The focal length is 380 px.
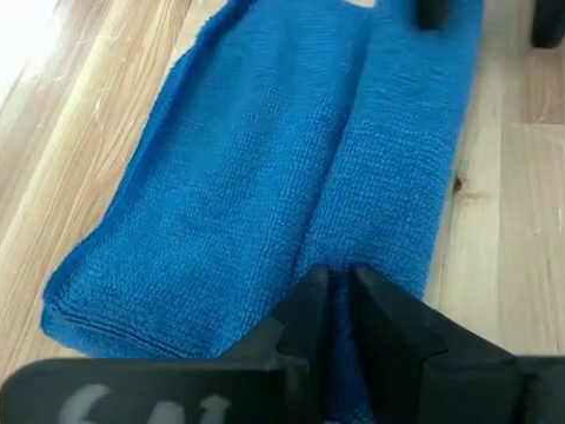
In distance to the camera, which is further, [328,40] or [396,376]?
[328,40]

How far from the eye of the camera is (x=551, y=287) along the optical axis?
97 millimetres

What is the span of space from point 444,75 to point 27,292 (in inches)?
6.12

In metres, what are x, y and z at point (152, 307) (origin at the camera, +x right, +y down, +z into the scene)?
(-0.038, 0.028, 0.112)

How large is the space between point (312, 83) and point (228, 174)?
4.2 centimetres

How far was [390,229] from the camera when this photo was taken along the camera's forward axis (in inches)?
4.24

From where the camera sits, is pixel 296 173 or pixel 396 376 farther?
pixel 296 173

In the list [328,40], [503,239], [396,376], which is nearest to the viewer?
[396,376]

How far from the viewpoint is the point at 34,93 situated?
0.533ft

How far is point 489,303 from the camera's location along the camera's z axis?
0.10 meters

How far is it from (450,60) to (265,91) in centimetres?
6.2

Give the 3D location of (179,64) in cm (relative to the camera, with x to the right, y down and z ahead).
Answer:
(-3.7, -5.4, 14.2)

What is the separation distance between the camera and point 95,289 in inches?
4.52

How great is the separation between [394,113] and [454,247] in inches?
1.78

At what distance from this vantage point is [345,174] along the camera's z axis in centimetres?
11.5

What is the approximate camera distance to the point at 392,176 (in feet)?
0.37

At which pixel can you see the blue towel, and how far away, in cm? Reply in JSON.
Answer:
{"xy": [332, 250], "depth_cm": 10.8}

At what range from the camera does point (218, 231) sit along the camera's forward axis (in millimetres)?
119
